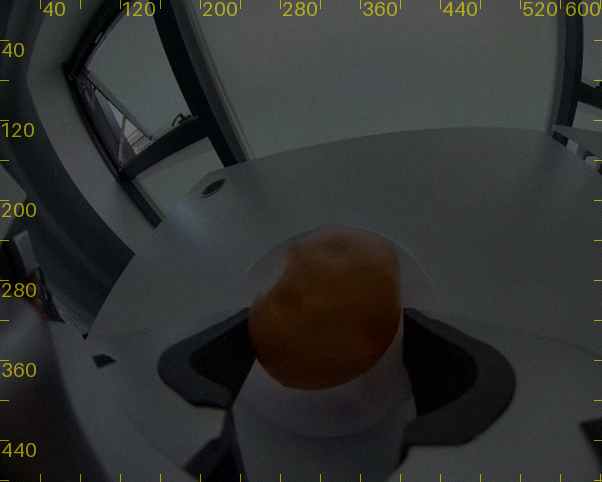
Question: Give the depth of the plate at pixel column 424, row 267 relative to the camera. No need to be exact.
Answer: 12 cm

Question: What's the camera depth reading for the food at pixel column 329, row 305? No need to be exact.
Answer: 6 cm

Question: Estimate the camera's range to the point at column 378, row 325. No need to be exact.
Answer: 7 cm

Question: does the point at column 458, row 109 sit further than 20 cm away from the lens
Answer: yes

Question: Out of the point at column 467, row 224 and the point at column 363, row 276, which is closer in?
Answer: the point at column 363, row 276

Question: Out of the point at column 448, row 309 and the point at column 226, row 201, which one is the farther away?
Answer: the point at column 226, row 201

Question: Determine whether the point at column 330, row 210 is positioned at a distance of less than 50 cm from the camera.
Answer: yes

